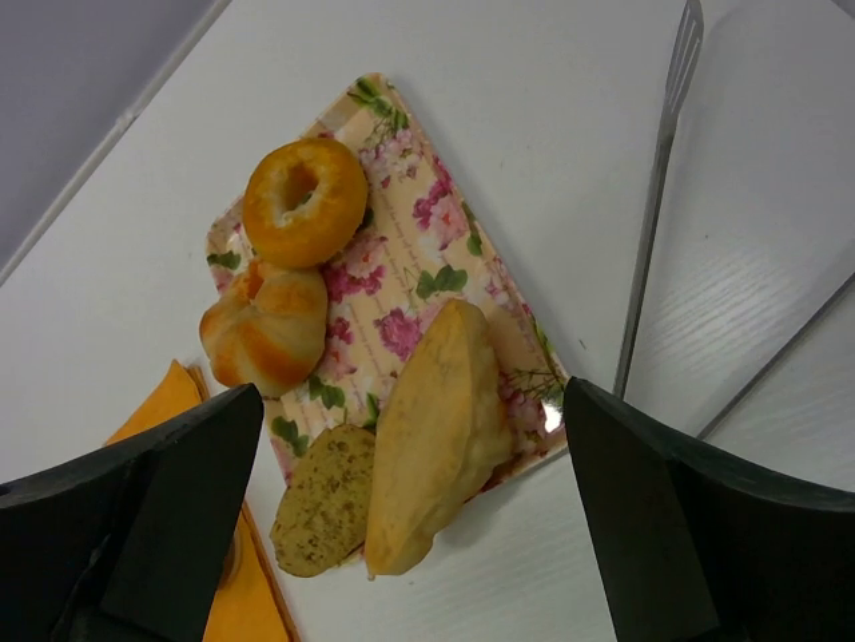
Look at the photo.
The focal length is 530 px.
If you push the ridged orange bun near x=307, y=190 sideways from its left side, as seen from the camera, does it move toward the gripper or away from the gripper?
Toward the gripper
Judged from the camera's view, is the sentence 'the ridged orange bun is not on the gripper's left' false or true?
False
